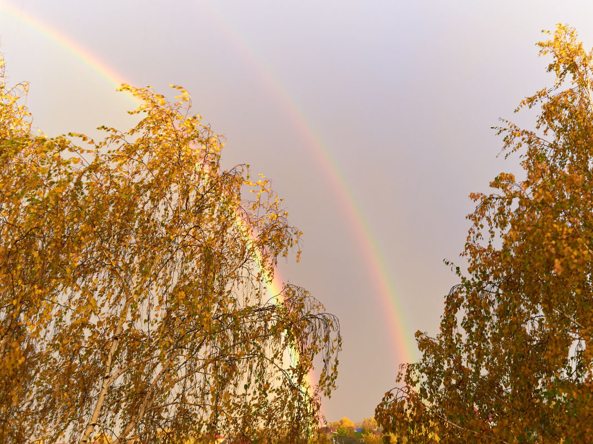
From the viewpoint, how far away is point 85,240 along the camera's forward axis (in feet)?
15.4

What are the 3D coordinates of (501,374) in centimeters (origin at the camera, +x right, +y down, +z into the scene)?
(305, 227, 633)

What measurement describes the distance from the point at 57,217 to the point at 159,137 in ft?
6.03

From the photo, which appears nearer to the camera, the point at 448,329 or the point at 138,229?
the point at 138,229

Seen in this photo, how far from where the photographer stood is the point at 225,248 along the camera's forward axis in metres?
6.36

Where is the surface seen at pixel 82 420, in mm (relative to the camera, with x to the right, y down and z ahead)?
(-2483, 2312, 4945)

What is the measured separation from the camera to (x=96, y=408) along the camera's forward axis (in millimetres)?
4875

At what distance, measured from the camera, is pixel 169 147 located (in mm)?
5723

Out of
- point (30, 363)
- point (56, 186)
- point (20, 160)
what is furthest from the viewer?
point (30, 363)

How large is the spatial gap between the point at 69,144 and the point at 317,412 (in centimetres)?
443

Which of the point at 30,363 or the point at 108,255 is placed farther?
the point at 30,363

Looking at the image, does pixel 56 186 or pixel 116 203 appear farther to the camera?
pixel 116 203

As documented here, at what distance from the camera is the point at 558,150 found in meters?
8.27

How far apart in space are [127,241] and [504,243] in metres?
5.14

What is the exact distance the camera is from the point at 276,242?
6688 mm

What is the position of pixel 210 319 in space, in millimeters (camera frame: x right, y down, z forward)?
(-919, 1041, 4547)

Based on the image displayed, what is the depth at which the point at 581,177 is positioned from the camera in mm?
5328

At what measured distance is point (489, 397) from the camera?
20.2ft

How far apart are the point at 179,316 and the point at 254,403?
5.17 feet

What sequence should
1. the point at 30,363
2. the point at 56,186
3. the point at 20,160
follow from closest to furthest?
the point at 56,186, the point at 20,160, the point at 30,363

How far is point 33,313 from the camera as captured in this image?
13.4 feet

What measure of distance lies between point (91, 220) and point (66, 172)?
597 millimetres

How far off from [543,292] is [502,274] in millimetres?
741
